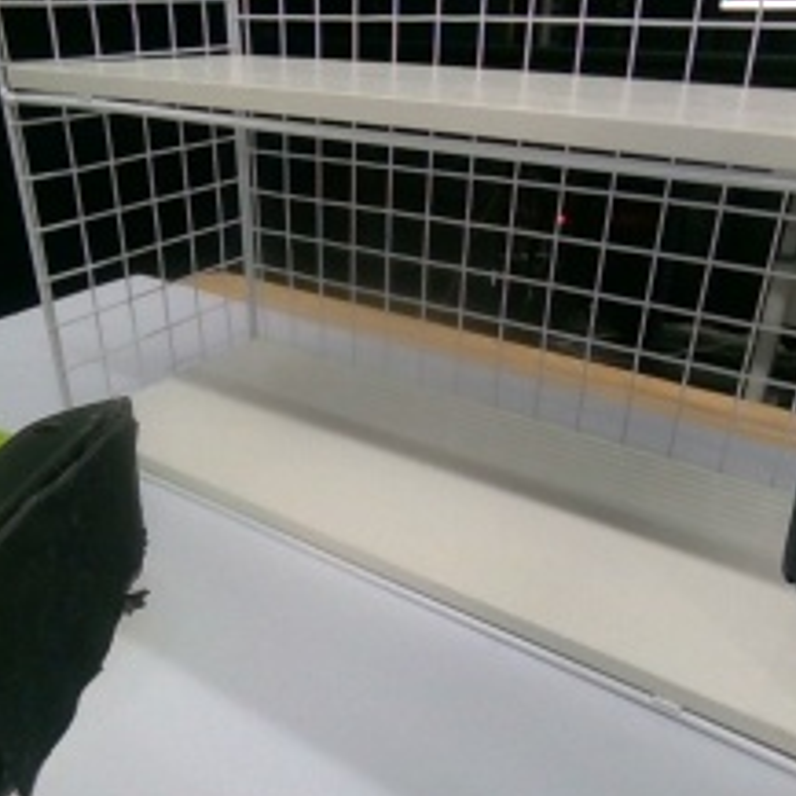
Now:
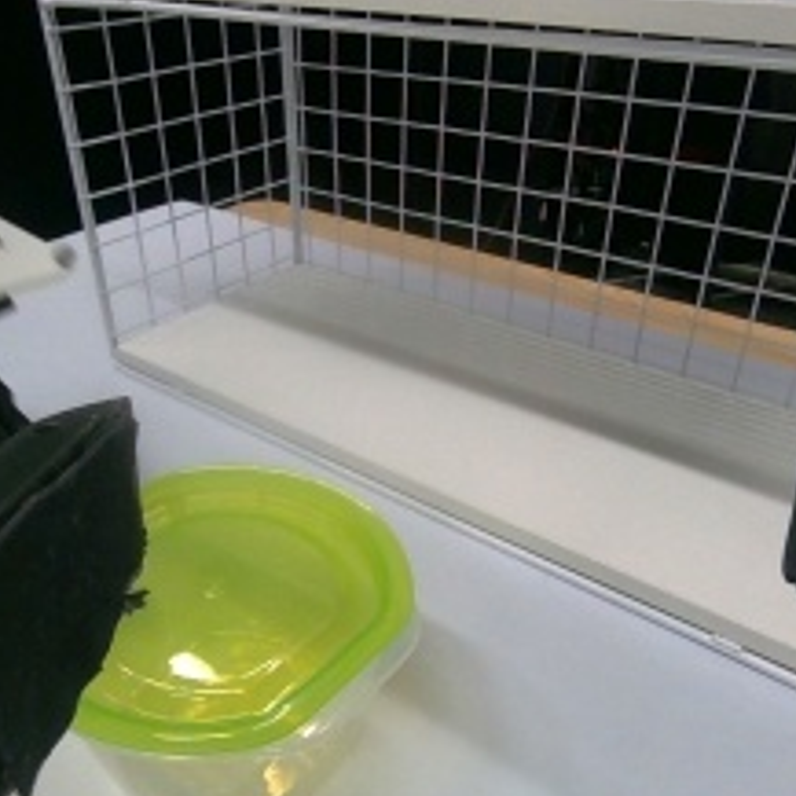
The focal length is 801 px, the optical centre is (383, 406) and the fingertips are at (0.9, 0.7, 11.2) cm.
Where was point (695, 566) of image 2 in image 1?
[637, 629]
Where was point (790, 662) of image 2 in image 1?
[728, 720]
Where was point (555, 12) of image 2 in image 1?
[488, 125]
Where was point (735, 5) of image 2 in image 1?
[645, 125]
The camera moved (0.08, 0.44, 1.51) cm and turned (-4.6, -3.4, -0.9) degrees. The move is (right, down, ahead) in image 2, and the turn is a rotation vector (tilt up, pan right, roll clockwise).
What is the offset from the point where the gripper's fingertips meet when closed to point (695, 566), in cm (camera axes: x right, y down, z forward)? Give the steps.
Match in image 1: (637, 629)
Lens distortion: small
Corrected for the turn = (637, 629) rotated by (4.6, 3.4, 0.9) degrees = (682, 569)
Parallax in x = 682 - 695 = -13 px
Pixels from centre = 682 - 383 = 299 px
Depth = (focal length · move right - pixels from centre · move ahead) / parallax = (801 · 0.08 - 299 · 1.51) / (-13) = (64.08 - 451.49) / (-13) = -387.41 / (-13) = 29.8 cm
Right of the camera = (x - centre x) · depth / focal length = (695 - 383) · 29.8 / 801 = 11.6 cm
Down from the camera = (y - centre y) · depth / focal length = (566 - 406) · 29.8 / 801 = 6.0 cm
Offset = (right, down, depth) - fingertips = (11.6, 6.0, 29.8) - (0.9, 0.7, 11.2) = (10.7, 5.3, 18.6) cm
Between the fingers? no
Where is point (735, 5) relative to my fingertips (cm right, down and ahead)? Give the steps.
Match in image 1: (645, 125)
Lens distortion: small
Corrected for the turn = (645, 125) rotated by (4.6, 3.4, 0.9) degrees = (714, 48)
Parallax in y = 48 - 5 = 43 px
Pixels from centre = 48 - 406 = -358 px
Depth = (focal length · move down - pixels from centre · move ahead) / parallax = (801 · 0.44 - (-358) · 1.51) / 43 = (352.44 - (-540.58)) / 43 = 893.02 / 43 = 20.8 cm
Right of the camera = (x - centre x) · depth / focal length = (735 - 383) · 20.8 / 801 = 9.1 cm
Down from the camera = (y - centre y) · depth / focal length = (5 - 406) · 20.8 / 801 = -10.4 cm
Offset = (right, down, depth) - fingertips = (9.1, -10.4, 20.8) - (0.9, 0.7, 11.2) = (8.2, -11.1, 9.6) cm
Between the fingers? no
